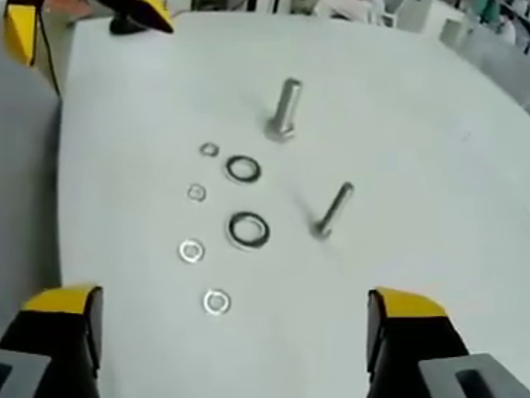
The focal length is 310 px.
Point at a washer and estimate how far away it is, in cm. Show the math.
Location: (248, 221)
Endpoints: (227, 229), (268, 229)
Size in pixels = 268 - 227 = 41 px
Real size ≈ 3.3 cm
Depth = focal length * real size / size in pixels = 310 * 3.3 / 41 = 25.0 cm
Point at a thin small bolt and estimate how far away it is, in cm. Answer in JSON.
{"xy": [280, 128], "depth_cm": 31.5}
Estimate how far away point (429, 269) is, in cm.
22.3
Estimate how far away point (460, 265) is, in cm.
22.6
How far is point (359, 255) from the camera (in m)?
0.23
